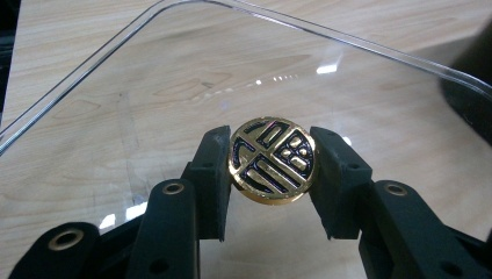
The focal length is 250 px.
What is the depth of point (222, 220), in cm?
8.0
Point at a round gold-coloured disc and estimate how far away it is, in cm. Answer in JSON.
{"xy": [272, 150], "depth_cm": 9.4}
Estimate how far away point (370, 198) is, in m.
0.07
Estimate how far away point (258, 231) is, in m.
0.14
